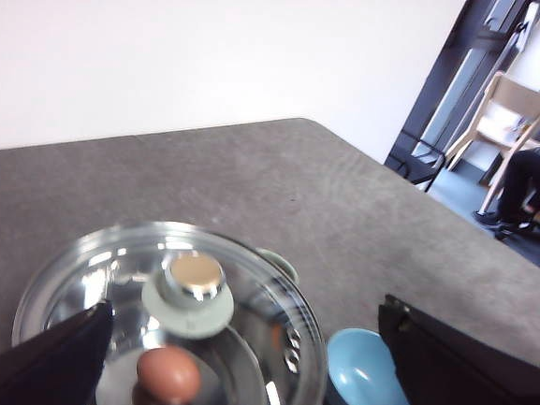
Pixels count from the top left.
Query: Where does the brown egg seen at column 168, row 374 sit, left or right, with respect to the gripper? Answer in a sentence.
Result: The brown egg seen at column 168, row 374 lies to the gripper's left.
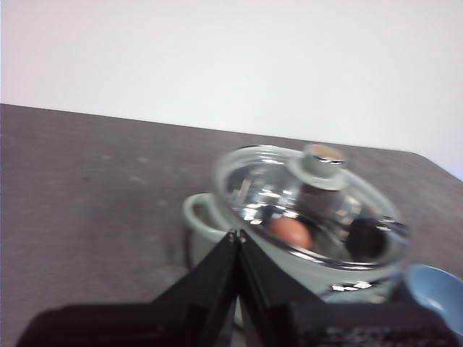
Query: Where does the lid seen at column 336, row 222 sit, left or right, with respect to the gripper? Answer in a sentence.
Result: The lid seen at column 336, row 222 lies to the gripper's right.
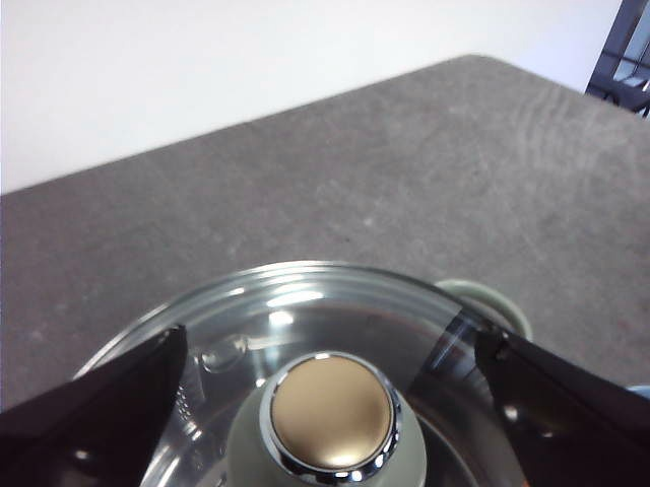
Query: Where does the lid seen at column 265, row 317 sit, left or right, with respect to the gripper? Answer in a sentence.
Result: The lid seen at column 265, row 317 lies to the gripper's left.
